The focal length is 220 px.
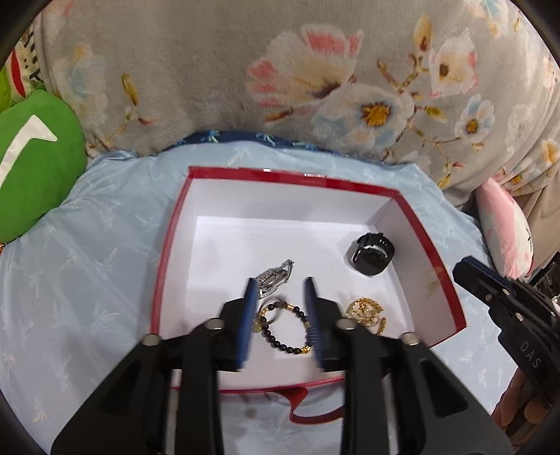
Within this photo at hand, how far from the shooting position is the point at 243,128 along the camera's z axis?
388mm

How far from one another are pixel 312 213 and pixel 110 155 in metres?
0.450

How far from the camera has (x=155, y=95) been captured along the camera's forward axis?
282 mm

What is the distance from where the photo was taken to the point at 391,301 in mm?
278

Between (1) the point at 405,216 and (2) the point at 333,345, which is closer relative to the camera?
(2) the point at 333,345

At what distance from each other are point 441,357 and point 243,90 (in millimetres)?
550

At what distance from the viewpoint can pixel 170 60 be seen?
0.766 ft

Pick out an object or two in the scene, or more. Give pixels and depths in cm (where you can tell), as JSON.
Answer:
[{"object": "silver watch band", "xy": [275, 277]}, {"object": "red box", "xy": [168, 252], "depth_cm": 17.7}, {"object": "black watch", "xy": [371, 254], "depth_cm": 28.3}, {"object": "green cushion", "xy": [32, 165]}, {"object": "small blurred ring", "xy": [277, 313]}, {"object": "gold chain", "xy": [366, 312]}]

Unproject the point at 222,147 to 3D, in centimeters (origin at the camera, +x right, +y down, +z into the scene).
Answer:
(-10.2, -14.0, 35.3)

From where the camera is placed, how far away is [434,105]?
0.324 m

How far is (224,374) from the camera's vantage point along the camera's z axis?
180 millimetres

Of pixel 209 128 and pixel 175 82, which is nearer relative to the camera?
pixel 175 82

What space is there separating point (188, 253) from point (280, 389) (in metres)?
0.196

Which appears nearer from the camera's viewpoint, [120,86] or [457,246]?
[120,86]

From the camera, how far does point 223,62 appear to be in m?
0.259

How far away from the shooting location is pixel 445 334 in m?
0.193

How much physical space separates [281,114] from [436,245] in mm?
436

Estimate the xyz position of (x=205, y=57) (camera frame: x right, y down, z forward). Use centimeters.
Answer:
(-11.7, -26.6, 24.6)
